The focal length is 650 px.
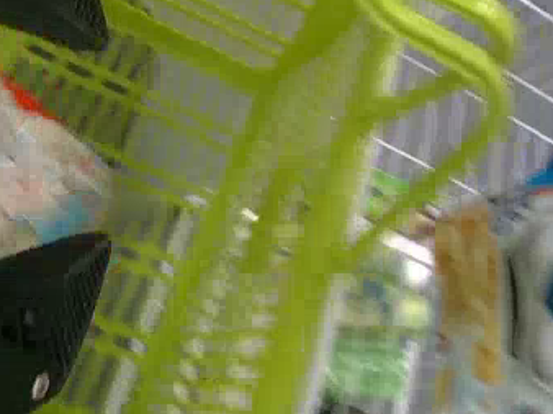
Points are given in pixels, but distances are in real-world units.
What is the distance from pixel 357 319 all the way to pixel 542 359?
1.057 ft

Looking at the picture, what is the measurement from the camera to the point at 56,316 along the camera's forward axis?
0.527ft

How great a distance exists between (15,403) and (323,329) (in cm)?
16.4

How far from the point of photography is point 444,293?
1.550 feet

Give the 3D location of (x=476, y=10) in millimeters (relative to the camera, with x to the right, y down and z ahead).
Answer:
(63, -61, 192)

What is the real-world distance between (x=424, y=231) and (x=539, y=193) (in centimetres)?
31.8

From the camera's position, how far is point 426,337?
0.74 m

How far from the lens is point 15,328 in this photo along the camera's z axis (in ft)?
0.49

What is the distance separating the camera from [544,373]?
38.5 cm

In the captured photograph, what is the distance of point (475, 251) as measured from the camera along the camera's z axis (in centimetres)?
45.1

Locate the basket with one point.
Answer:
[242, 241]

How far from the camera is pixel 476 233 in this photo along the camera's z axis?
1.497 ft

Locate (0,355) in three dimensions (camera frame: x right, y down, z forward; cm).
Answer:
(-5.9, 3.2, 14.9)

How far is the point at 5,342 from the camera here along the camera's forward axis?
148mm

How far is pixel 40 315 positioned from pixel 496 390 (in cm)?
32.9
